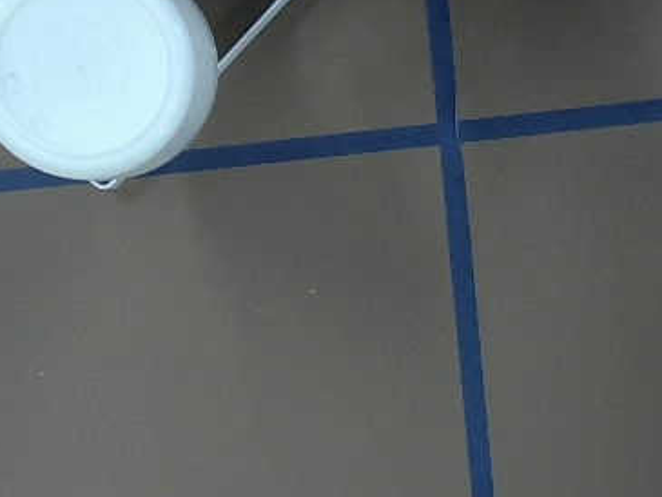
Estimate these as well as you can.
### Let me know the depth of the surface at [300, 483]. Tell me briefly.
It's roughly 0.373 m from the lens.

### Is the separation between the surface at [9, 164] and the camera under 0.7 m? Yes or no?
yes

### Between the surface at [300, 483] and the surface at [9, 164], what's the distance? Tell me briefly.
They're about 0.189 m apart.

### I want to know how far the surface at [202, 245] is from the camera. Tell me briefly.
It's 0.366 m away.

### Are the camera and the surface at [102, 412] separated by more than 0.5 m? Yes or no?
no

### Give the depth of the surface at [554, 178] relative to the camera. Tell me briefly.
It's about 0.375 m away.

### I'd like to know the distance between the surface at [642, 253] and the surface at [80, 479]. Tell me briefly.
About 0.266 m apart.

